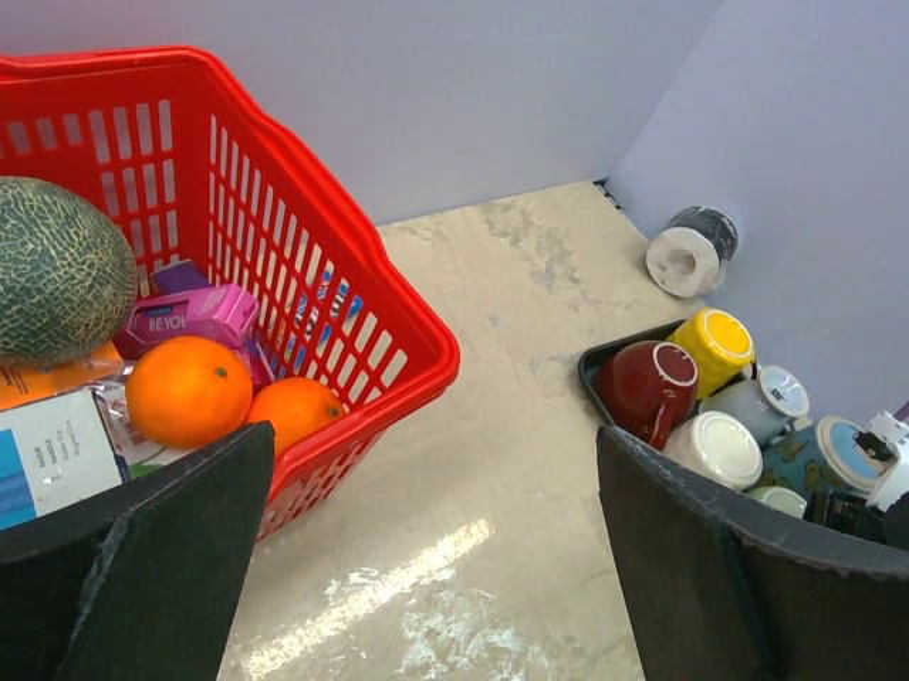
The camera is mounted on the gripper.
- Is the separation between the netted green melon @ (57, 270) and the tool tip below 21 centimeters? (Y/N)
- N
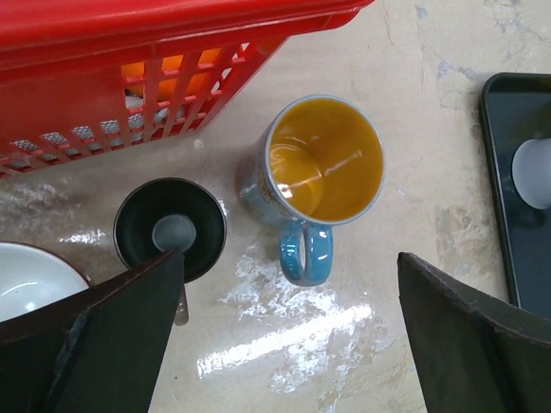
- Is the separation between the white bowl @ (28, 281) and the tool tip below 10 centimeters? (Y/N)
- N
